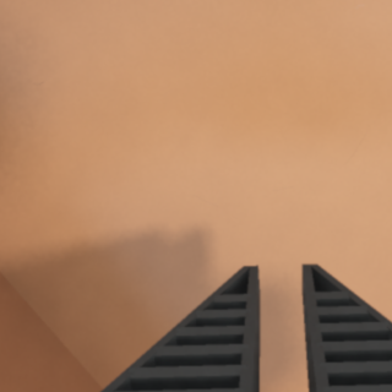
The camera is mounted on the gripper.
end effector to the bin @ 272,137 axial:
0.047 m
